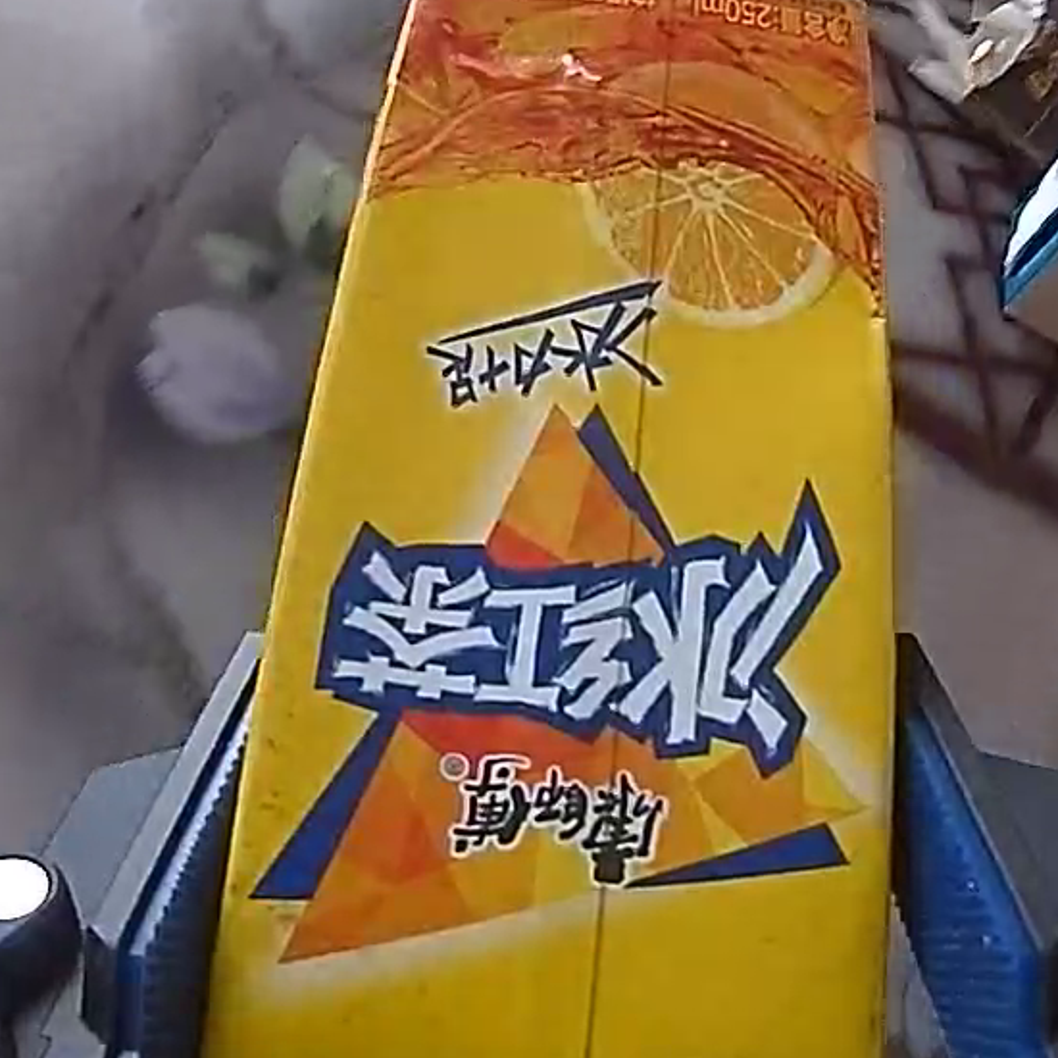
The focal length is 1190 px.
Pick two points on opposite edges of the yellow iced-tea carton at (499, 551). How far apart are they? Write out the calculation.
True size ≈ 5.3 cm
Opposite edges: (286, 522), (888, 606)
Size in pixels = √((888 - 286)² + (606 - 522)²) = 608 px
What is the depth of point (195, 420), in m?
0.198
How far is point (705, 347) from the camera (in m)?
0.111
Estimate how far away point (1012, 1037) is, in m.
0.066
